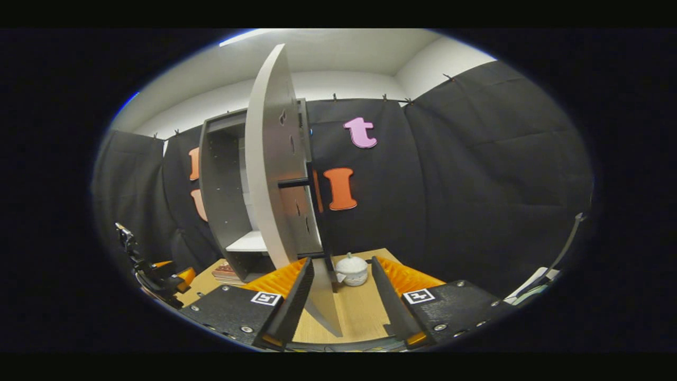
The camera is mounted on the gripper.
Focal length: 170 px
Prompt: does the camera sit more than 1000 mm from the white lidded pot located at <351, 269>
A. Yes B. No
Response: B

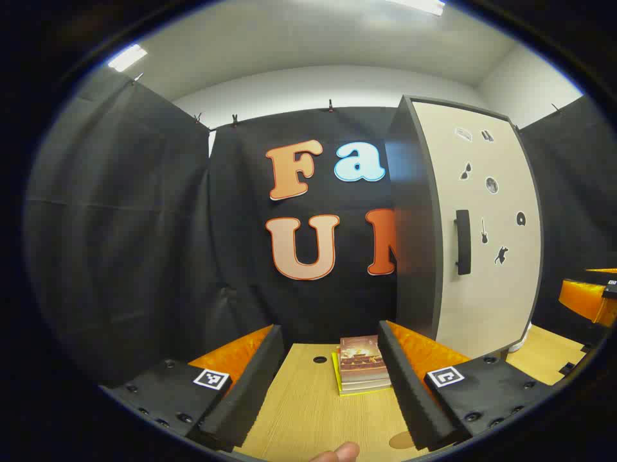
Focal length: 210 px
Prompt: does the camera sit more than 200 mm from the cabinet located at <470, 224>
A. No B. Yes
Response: B

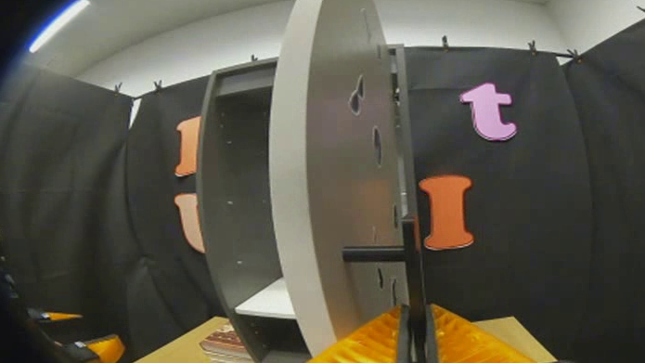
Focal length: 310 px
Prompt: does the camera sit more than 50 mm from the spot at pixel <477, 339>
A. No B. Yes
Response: B

